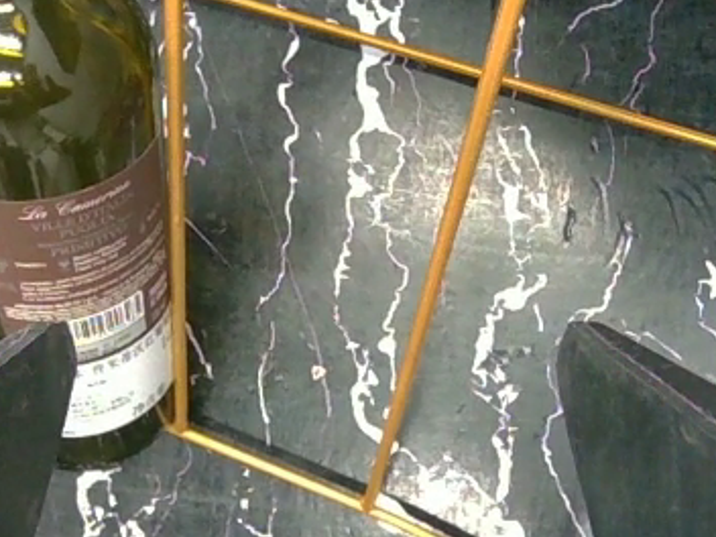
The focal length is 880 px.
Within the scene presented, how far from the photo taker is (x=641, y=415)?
11.3cm

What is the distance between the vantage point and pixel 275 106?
1.271ft

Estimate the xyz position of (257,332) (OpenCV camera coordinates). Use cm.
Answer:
(-4.4, 2.8, 38.7)

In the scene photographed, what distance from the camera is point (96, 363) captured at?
296mm

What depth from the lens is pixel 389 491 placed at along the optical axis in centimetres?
37.6

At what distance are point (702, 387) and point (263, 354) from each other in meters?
0.289

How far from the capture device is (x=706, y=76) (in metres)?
0.355

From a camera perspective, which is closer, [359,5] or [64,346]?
[64,346]

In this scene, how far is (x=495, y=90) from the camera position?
20.5 cm

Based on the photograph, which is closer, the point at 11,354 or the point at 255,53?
the point at 11,354

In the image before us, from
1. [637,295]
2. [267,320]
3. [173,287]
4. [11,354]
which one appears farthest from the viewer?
[267,320]

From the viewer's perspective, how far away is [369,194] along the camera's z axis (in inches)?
14.93

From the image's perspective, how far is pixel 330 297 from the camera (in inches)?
15.02

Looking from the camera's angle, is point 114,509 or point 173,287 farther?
point 114,509

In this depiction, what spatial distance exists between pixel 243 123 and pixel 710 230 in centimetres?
20.1

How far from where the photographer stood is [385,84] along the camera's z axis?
379 mm

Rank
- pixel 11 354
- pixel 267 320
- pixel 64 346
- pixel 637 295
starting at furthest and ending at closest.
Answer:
1. pixel 267 320
2. pixel 637 295
3. pixel 64 346
4. pixel 11 354

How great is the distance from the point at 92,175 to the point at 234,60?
0.553ft

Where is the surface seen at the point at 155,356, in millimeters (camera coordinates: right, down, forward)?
(-73, 32, 318)

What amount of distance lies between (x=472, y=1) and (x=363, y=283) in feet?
0.424

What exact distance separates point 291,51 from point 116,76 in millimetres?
168

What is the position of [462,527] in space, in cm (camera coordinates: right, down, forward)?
(4.3, 10.6, 37.0)

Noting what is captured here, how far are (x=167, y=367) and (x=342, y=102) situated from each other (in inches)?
5.37
